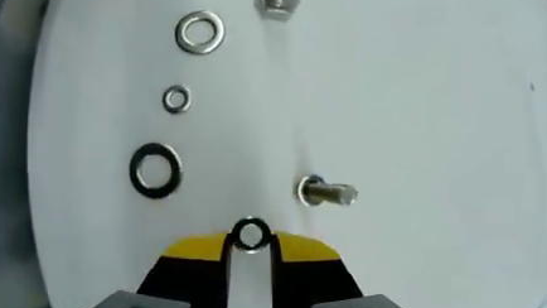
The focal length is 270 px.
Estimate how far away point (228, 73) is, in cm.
17.7
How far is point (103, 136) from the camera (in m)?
0.164
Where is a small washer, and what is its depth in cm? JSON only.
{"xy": [199, 17], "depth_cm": 18.5}
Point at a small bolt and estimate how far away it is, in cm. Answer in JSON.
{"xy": [314, 191], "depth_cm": 14.1}
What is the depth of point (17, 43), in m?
0.168
